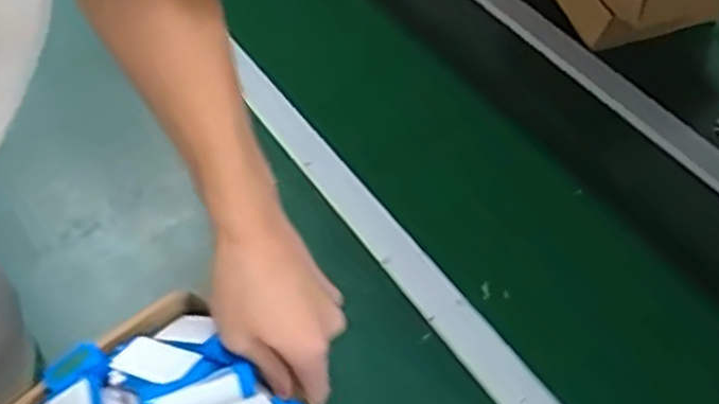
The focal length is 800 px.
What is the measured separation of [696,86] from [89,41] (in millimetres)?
681

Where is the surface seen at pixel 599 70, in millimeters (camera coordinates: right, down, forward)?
(270, -148, 888)

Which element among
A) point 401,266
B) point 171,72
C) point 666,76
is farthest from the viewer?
point 666,76

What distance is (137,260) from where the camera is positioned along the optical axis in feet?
2.410

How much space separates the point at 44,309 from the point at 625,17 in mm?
649

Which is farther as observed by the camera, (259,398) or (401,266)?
(401,266)

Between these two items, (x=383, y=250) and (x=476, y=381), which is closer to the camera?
(x=476, y=381)

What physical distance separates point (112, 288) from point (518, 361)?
0.364 m

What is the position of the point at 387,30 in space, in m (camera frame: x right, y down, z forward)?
(0.034, -0.206, 0.949)

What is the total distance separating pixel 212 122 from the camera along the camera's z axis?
18.29 inches

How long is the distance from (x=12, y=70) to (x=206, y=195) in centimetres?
13.0

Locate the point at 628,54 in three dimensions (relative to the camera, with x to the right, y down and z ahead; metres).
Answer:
(0.343, -0.188, 1.006)

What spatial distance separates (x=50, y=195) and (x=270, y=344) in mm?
347

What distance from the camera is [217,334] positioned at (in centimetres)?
50.8

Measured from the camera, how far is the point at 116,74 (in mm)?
745

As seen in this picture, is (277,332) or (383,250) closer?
(277,332)

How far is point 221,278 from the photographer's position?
0.488m

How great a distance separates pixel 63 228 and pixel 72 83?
0.134 metres

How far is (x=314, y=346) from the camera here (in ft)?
1.625

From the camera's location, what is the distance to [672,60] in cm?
98.1

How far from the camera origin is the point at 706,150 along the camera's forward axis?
808 mm

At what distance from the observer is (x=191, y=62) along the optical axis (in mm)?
454

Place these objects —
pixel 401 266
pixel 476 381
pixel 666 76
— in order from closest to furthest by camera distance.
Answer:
pixel 476 381 → pixel 401 266 → pixel 666 76
